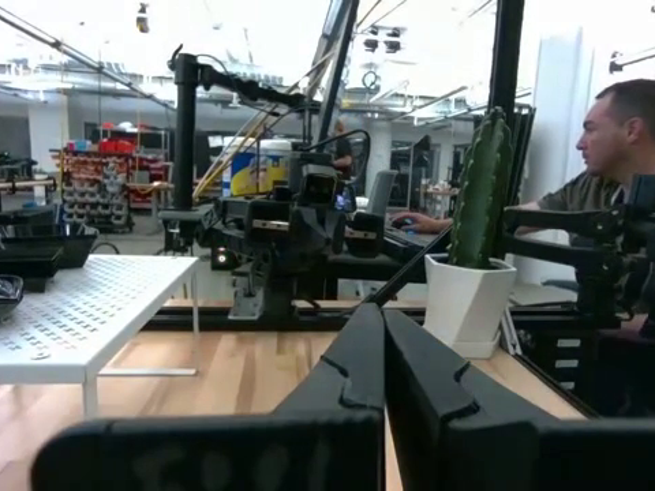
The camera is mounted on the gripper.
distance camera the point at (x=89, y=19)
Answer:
Close to 379.5 cm.
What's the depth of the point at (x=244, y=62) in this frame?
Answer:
That's 377.7 cm.
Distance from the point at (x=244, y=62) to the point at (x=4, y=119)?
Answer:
I'd say 217.7 cm.
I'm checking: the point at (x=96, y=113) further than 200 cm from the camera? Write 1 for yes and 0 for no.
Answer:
1
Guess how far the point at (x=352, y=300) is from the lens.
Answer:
Depth: 65.7 cm.
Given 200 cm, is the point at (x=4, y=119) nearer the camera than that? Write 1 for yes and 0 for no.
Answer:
0
